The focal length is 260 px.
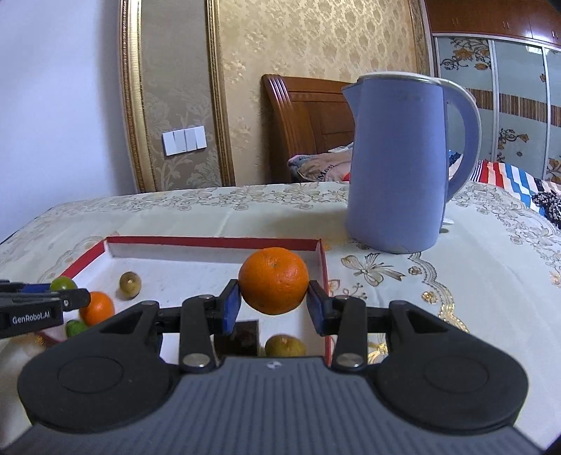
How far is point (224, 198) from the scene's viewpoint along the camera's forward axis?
550mm

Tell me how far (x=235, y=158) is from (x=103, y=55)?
0.756 meters

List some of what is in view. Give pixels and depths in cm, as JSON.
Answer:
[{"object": "tall lavender kettle", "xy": [403, 164], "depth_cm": 28.3}, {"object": "orange fruit", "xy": [97, 308], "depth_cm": 21.2}]

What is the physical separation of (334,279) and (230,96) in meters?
1.012

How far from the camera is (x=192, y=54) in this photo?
2.766 feet

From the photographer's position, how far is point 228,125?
103.3 centimetres

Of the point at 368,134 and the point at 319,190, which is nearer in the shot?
the point at 368,134

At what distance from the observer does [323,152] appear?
4.250 feet

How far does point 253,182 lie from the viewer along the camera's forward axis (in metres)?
1.240

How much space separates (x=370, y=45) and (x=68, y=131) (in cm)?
196.2

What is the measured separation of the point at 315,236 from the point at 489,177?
5.490 ft

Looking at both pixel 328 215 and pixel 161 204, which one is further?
pixel 161 204

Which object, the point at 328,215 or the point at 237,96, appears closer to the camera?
the point at 328,215

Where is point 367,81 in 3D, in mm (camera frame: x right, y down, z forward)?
(118, -175, 276)

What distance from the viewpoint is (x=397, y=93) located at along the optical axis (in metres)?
0.255

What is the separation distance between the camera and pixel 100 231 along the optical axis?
44.3cm

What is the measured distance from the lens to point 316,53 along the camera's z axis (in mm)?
1264

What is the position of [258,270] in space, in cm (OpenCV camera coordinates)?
(-0.7, 2.5, 12.9)
